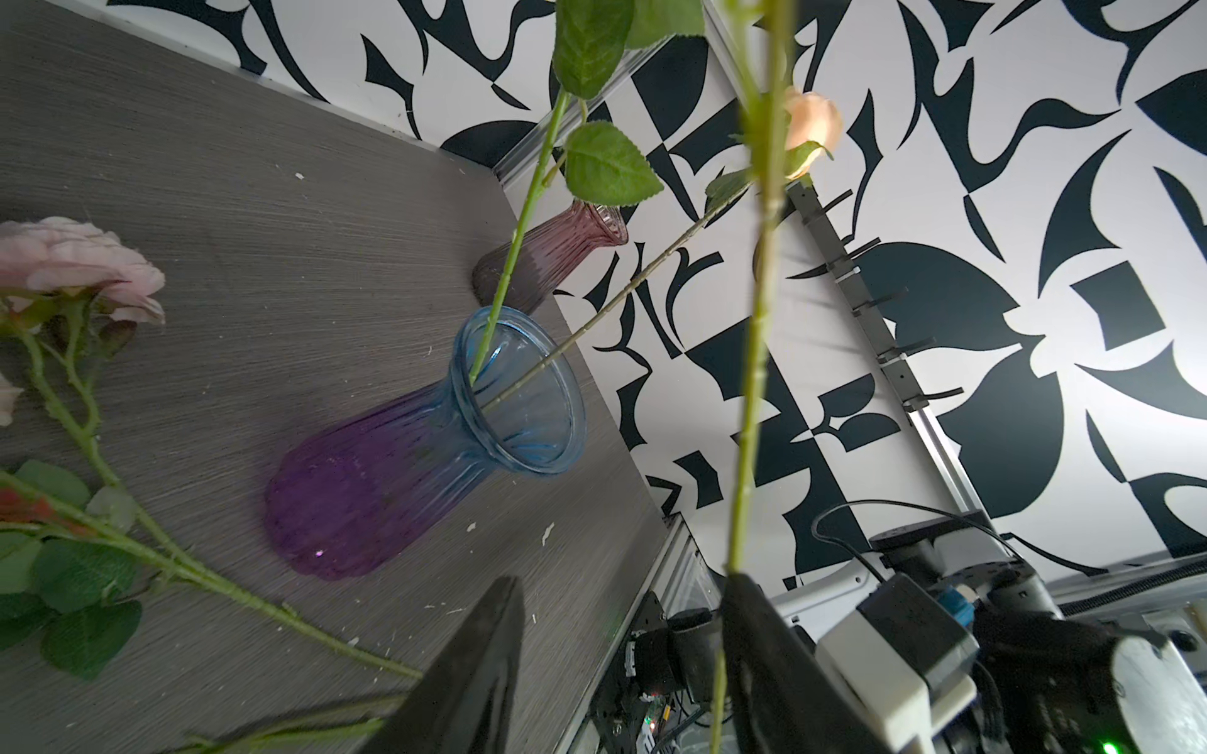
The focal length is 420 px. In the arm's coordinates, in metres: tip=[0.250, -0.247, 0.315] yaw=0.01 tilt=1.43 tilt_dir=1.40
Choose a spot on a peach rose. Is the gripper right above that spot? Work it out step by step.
Peach rose: pixel (815, 119)
Where the gripper would land: below the image
Offset right in the image ≈ 0.052 m
Offset up in the image ≈ 0.263 m
Image right, in the arm's axes = (cos(yaw), sin(yaw)) = (cos(0.01), sin(0.01)) = (1.000, 0.010)
Image up, in the arm's axes = (-sin(yaw), cos(yaw)) = (-0.010, 1.000)
Move = offset right × image right + offset up × image up = 0.052 × (1.000, 0.010) + 0.263 × (-0.010, 1.000) = (0.049, 0.264) m
Target = tip + move = (0.250, -0.247) + (0.049, 0.264) = (0.299, 0.017) m
Distance to move = √(0.049² + 0.264²) = 0.269 m
Lined up (within 0.02 m)? 0.269 ≥ 0.02, so no
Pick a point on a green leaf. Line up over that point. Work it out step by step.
Green leaf: pixel (610, 174)
Where the gripper would land: below the image
Offset right in the image ≈ -0.032 m
Offset up in the image ≈ 0.152 m
Image right, in the arm's axes = (cos(yaw), sin(yaw)) = (cos(0.01), sin(0.01)) = (1.000, 0.010)
Image up, in the arm's axes = (-sin(yaw), cos(yaw)) = (-0.010, 1.000)
Move = offset right × image right + offset up × image up = -0.032 × (1.000, 0.010) + 0.152 × (-0.010, 1.000) = (-0.034, 0.152) m
Target = tip + move = (0.250, -0.247) + (-0.034, 0.152) = (0.216, -0.095) m
Distance to move = √((-0.034)² + 0.152²) = 0.156 m
Lined up before moving (within 0.02 m)? 0.156 ≥ 0.02, so no
